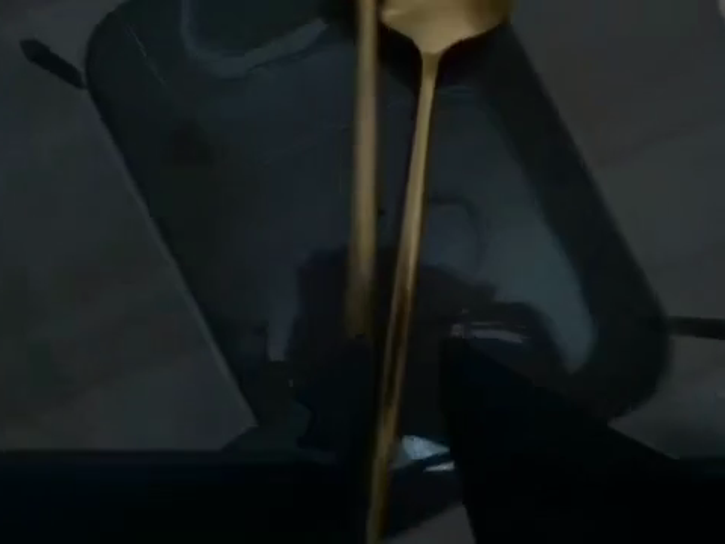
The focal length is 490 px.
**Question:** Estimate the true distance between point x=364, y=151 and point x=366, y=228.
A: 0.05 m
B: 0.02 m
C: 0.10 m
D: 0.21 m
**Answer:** B

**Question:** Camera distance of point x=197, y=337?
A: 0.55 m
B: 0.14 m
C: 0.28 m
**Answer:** B

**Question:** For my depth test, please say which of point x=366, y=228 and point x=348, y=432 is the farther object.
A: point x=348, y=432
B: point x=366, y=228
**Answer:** B

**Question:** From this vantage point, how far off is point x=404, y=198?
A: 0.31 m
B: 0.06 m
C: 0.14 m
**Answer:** C

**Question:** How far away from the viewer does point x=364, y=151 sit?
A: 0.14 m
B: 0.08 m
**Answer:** A

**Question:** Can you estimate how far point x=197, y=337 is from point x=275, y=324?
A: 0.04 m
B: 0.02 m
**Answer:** B

